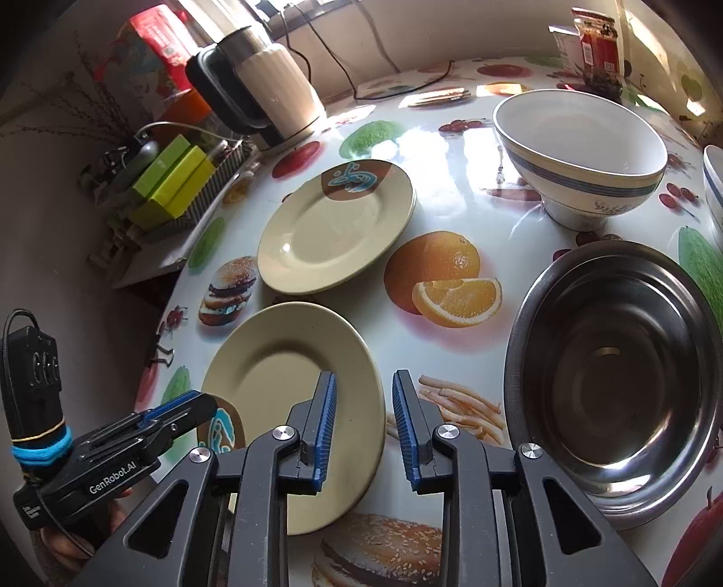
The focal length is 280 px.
Query: For this photo, is pixel <243, 247> or pixel <187, 486> closer to the camera? Format: JSON
Result: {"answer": "pixel <187, 486>"}
Query: the depth at pixel <490, 241> (mm)? Format: JSON
Result: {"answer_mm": 165}
Query: farther from camera: pixel <262, 398> or pixel <478, 432>? Format: JSON
Result: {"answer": "pixel <262, 398>"}
Query: Tell me how far it is between pixel <243, 247> and pixel <187, 486>. [mm] Format: JSON
Result: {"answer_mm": 282}
